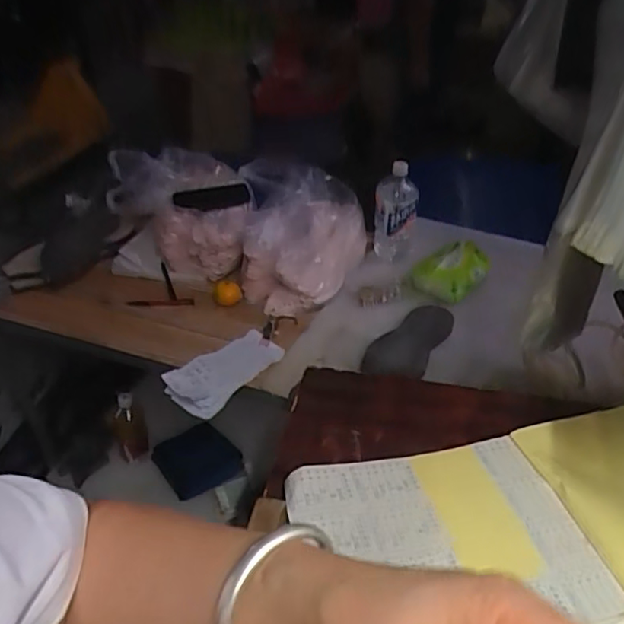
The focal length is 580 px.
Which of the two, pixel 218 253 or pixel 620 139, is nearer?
pixel 620 139

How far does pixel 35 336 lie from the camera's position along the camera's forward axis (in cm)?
108.7

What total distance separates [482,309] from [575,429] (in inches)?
19.31

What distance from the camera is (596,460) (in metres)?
0.594

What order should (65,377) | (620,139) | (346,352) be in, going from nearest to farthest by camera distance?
(620,139) < (346,352) < (65,377)

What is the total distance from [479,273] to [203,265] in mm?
555

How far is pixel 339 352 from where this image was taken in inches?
40.72

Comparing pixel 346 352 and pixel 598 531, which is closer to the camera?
pixel 598 531

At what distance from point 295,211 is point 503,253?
433 mm

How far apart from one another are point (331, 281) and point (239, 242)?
0.637 ft

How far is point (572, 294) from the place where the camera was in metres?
0.651

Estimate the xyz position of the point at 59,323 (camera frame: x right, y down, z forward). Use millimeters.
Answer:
(-466, 20, 1073)

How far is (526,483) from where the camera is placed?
57.6 cm

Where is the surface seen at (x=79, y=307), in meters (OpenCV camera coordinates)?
(-0.441, -0.008, 1.103)

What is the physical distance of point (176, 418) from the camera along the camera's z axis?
4.501ft

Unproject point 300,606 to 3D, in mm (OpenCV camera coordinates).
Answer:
(-5, 119, 235)

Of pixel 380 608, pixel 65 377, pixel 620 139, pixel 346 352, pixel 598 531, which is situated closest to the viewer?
pixel 380 608

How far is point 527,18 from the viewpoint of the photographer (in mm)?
717

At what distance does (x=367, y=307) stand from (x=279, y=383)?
257mm

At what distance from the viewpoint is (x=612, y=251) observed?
0.455 meters

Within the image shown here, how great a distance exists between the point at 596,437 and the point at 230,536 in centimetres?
46.5

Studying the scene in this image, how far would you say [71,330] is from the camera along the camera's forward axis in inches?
41.69

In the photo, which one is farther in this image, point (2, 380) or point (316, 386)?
point (2, 380)
